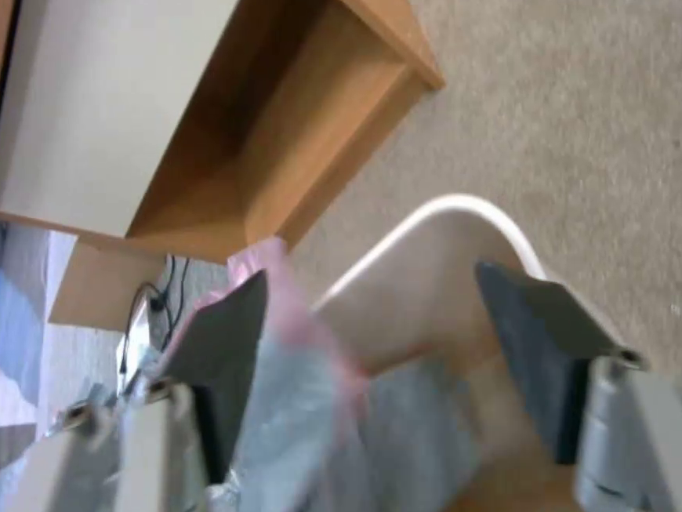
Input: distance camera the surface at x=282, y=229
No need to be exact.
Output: Around 64 centimetres.
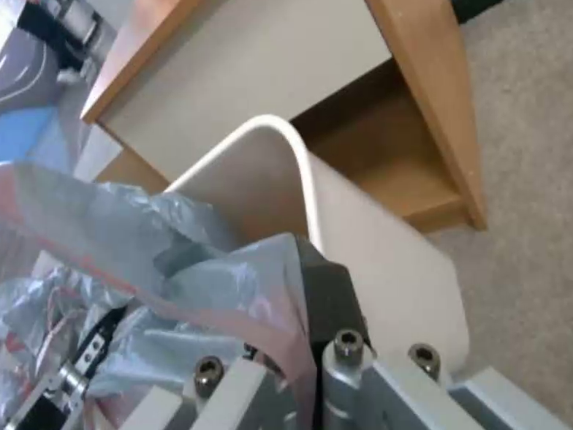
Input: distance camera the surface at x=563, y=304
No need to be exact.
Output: Around 44 centimetres.
